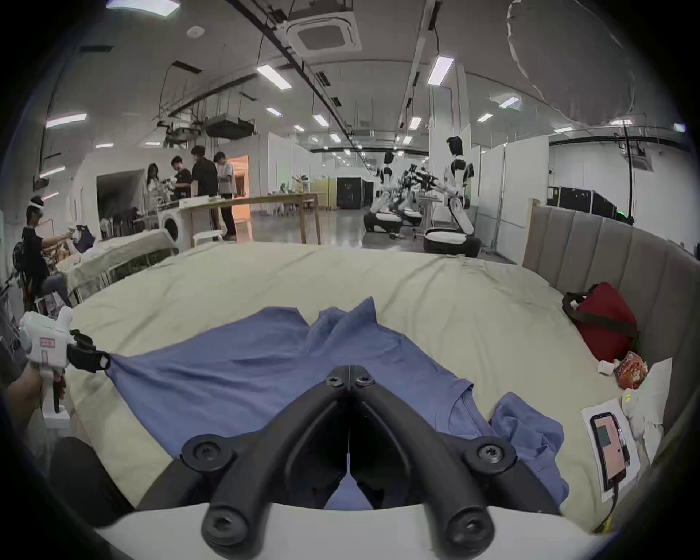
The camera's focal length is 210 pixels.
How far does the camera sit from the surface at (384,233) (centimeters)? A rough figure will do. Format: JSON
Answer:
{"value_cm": 378}
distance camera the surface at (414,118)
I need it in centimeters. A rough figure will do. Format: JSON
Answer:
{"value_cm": 513}
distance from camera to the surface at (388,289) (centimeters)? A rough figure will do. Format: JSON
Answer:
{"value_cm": 60}
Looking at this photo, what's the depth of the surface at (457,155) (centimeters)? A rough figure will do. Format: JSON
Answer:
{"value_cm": 193}
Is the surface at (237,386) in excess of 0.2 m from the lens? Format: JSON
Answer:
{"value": true}
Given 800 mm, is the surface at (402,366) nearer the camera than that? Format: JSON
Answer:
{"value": true}
